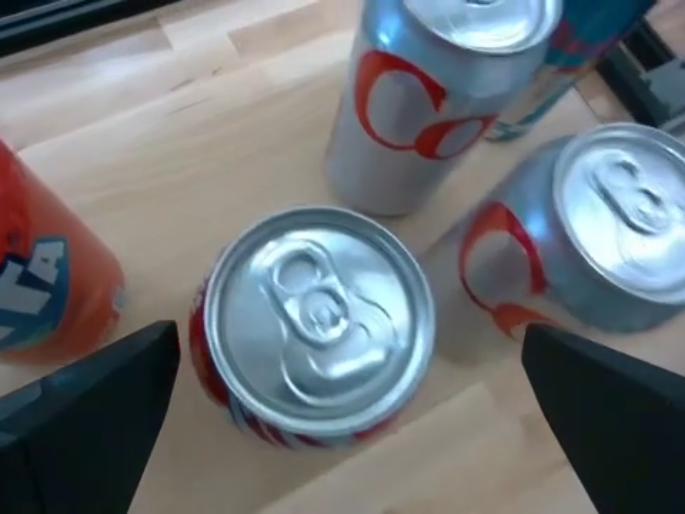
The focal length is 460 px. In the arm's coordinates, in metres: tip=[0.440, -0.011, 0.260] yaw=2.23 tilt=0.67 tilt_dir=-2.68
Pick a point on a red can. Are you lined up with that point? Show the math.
Red can: at (314, 327)
Where the gripper would land if lowered vertically: (350, 343)
Gap right in the image ≈ -0.008 m
Gap up in the image ≈ 0.004 m
Image right, in the arm's axes = (cos(yaw), sin(yaw)) = (cos(2.23), sin(2.23)) = (-0.612, 0.790)
Image up, in the arm's axes = (-sin(yaw), cos(yaw)) = (-0.790, -0.612)
Move = gap right × image right + gap up × image up = -0.008 × (-0.612, 0.790) + 0.004 × (-0.790, -0.612) = (0.002, -0.009) m
Goal = tip + move = (0.440, -0.011) + (0.002, -0.009) = (0.442, -0.020) m
Length of the move = √(0.002² + (-0.009)²) = 0.009 m
Lined up (within 0.02 m)? 0.009 < 0.02, so yes
